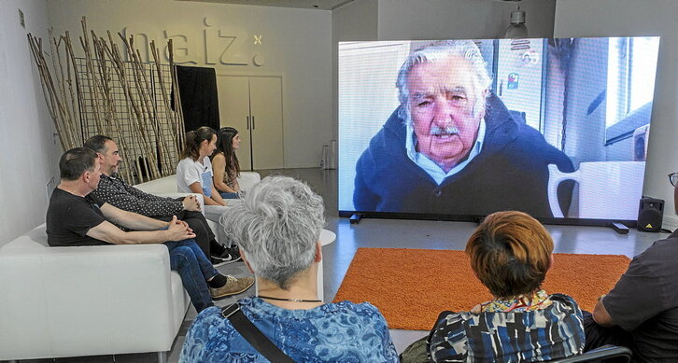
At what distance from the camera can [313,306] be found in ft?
3.63

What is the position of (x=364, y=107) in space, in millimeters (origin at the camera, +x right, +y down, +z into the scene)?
(263, -756, 5055)

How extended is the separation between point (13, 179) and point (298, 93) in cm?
619

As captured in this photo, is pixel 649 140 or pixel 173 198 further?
pixel 649 140

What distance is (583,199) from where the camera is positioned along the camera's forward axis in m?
4.92

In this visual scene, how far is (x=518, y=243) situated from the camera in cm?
137

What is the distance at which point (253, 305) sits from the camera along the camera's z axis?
1043 millimetres

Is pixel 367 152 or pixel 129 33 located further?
pixel 129 33

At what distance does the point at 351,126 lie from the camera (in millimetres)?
5121

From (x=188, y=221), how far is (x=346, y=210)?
2332 mm

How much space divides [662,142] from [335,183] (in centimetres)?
442

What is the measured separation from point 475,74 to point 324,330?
427cm

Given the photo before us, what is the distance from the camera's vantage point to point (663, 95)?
4.91 m

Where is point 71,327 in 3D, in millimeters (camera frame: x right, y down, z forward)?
(-1188, 647, 2189)

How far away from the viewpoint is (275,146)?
30.4ft

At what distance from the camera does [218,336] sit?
39.2 inches

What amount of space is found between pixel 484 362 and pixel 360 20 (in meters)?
6.98

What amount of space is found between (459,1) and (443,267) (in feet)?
15.5

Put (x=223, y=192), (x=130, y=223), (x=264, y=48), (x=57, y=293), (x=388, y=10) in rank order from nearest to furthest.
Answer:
(x=57, y=293) < (x=130, y=223) < (x=223, y=192) < (x=388, y=10) < (x=264, y=48)

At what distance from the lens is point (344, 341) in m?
1.02

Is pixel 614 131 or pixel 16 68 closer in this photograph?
pixel 16 68

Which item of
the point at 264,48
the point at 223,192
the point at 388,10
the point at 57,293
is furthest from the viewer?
the point at 264,48

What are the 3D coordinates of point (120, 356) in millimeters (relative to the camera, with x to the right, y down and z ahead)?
(-1082, 867, 2447)
